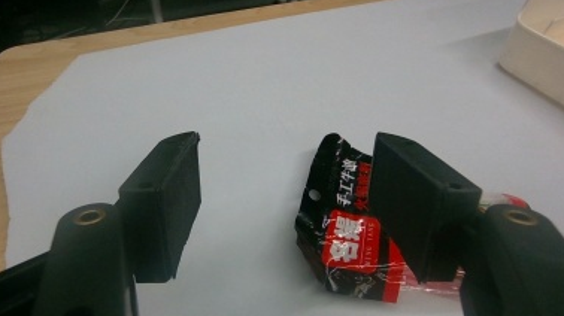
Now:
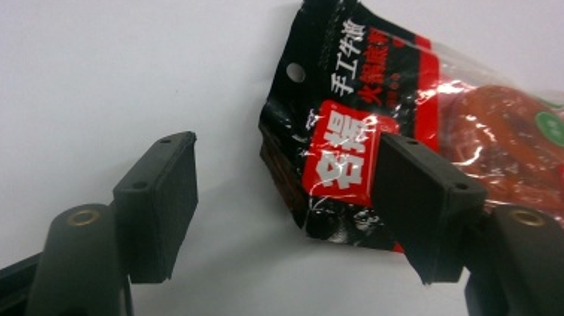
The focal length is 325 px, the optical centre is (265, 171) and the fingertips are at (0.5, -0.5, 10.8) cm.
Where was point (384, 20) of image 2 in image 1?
[369, 156]
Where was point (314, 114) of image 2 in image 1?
[326, 218]
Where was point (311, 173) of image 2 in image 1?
[327, 253]
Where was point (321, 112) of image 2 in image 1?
[331, 217]
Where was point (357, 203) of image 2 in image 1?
[355, 270]
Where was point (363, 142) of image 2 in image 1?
[358, 233]
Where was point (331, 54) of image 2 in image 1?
[336, 181]
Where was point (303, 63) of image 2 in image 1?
[318, 188]
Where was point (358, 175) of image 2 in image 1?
[355, 253]
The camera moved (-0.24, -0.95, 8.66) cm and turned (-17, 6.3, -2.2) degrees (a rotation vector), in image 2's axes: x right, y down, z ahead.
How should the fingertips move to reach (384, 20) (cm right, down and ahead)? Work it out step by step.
Same point in image 1: (369, 156)
Lens distortion: small
Corrected for the turn = (369, 156) rotated by (17, -6.3, 2.2) degrees = (338, 60)
Disparity in x = 338 - 384 = -46 px
Pixels from centre = 338 - 265 = 73 px
Depth = (focal length * move right - pixels from centre * move ahead) / disparity = (325 * (-0.24) - 73 * 8.66) / (-46) = (-78 - 632.18) / (-46) = -710.18 / (-46) = 15.4 cm
Right of the camera ≈ 5.7 cm
Down from the camera ≈ -7.3 cm
Offset = (right, down, depth) - fingertips = (5.7, -7.3, 15.4) - (0.5, -0.5, 10.8) = (5.2, -6.8, 4.6) cm
Between the fingers? no
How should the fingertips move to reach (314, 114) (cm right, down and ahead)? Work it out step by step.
Same point in image 1: (326, 218)
Lens distortion: small
Corrected for the turn = (326, 218) rotated by (17, -6.3, 2.2) degrees = (289, 122)
Disparity in x = 289 - 314 = -25 px
Pixels from centre = 289 - 265 = 24 px
Depth = (focal length * move right - pixels from centre * move ahead) / disparity = (325 * (-0.24) - 24 * 8.66) / (-25) = (-78 - 207.84) / (-25) = -285.84 / (-25) = 11.4 cm
Right of the camera = (x - centre x) * depth / focal length = (314 - 265) * 11.4 / 325 = 1.7 cm
Down from the camera = (y - centre y) * depth / focal length = (114 - 171) * 11.4 / 325 = -2.0 cm
Offset = (right, down, depth) - fingertips = (1.7, -2.0, 11.4) - (0.5, -0.5, 10.8) = (1.2, -1.5, 0.6) cm
Between the fingers? maybe
